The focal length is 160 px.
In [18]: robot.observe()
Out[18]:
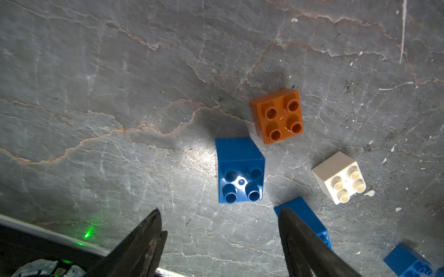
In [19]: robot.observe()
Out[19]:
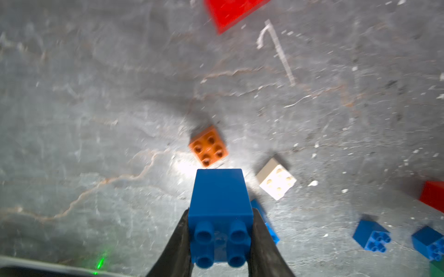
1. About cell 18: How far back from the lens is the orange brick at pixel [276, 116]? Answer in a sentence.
The camera is 109 millimeters from the orange brick at pixel [276, 116].
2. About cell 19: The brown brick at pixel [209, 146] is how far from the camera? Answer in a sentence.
Its depth is about 158 millimeters.
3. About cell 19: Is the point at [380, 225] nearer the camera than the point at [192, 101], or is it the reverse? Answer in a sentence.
That's the point at [192, 101].
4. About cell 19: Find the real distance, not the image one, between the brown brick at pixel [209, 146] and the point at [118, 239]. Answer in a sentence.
My estimate is 169 millimeters.
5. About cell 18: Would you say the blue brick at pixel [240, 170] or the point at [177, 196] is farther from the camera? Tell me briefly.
The point at [177, 196].
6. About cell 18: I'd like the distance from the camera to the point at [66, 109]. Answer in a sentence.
It's 117 millimeters away.
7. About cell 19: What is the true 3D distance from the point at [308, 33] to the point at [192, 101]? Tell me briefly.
roughly 140 millimeters
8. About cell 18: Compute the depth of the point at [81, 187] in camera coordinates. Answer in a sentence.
It's about 138 millimeters away.
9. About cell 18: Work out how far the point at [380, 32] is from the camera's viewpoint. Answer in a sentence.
I'd estimate 122 millimeters.
